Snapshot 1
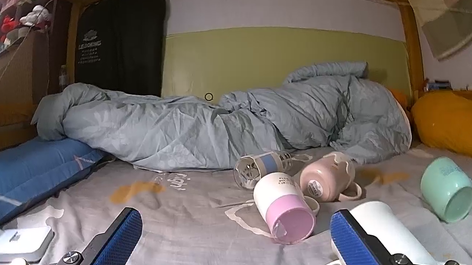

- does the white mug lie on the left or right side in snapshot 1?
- right
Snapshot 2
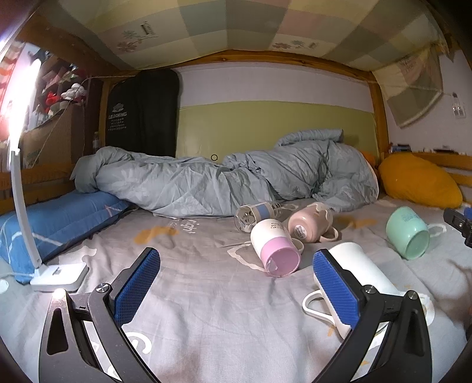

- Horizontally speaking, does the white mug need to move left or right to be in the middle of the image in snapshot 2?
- left
